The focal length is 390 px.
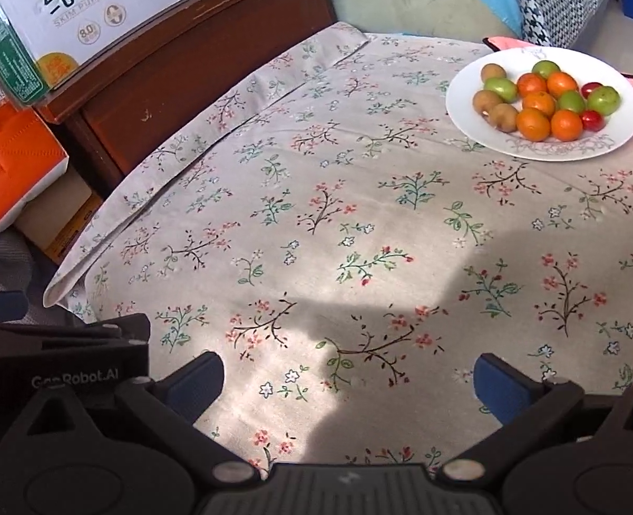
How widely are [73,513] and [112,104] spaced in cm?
46.7

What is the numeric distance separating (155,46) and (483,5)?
435mm

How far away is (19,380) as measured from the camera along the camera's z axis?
0.319 ft

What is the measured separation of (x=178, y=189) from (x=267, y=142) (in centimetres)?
11.9

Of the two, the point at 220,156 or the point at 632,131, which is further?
the point at 220,156

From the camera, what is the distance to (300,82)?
52.4 centimetres

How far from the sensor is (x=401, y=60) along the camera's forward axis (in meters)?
0.488

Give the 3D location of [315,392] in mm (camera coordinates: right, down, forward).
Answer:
(-1, 83, 231)

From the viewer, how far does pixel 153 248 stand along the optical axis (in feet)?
1.230

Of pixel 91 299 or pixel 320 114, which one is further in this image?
pixel 320 114

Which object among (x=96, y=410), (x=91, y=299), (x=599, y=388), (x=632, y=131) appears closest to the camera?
(x=96, y=410)

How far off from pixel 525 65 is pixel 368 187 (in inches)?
9.80

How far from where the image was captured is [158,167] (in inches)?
17.38

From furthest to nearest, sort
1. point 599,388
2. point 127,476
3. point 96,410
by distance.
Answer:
1. point 599,388
2. point 96,410
3. point 127,476

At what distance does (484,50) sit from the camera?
1.487 feet

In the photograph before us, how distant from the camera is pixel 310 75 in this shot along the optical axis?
532 millimetres

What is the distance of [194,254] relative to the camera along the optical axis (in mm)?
352

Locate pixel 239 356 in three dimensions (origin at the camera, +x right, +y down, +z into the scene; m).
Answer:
(-0.054, 0.068, 0.264)

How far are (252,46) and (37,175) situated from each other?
1.138 feet

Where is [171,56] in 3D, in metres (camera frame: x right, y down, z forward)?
(-0.186, -0.250, 0.423)

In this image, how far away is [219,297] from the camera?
0.308 meters

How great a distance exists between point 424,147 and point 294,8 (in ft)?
1.217
